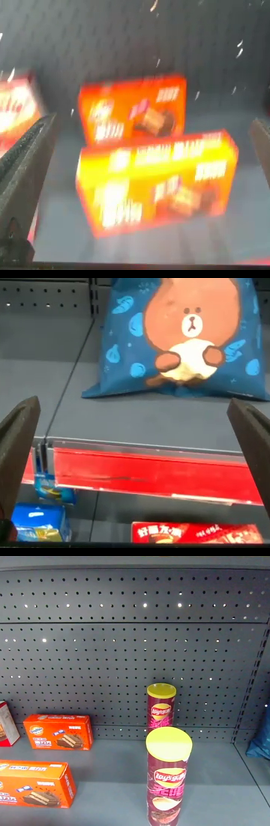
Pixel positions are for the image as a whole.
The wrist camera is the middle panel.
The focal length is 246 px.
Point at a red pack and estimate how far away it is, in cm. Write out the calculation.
Pixel: (194, 534)
Endpoints: (131, 532), (259, 532)
Apparent size = 259 - 131 = 128 px
True size ≈ 23.9 cm
Distance = focal length · true size / apparent size = 246 · 23.9 / 128 = 45.9 cm
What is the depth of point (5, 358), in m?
0.335
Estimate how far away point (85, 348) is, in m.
0.351
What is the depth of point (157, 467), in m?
0.225
